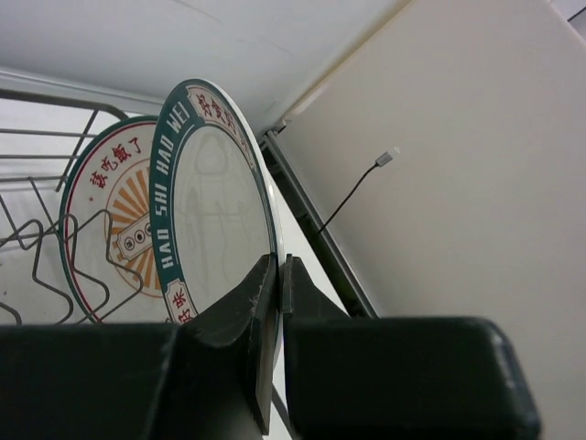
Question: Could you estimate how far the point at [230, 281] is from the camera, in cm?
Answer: roughly 18.8 cm

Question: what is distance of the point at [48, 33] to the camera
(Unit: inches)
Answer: roughly 17.6 in

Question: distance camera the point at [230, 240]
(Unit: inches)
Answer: roughly 7.3 in

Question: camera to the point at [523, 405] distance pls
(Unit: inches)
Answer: roughly 1.2 in

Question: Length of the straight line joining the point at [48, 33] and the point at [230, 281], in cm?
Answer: roughly 46.4 cm

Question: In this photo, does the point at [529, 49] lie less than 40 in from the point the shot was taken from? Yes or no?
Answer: yes

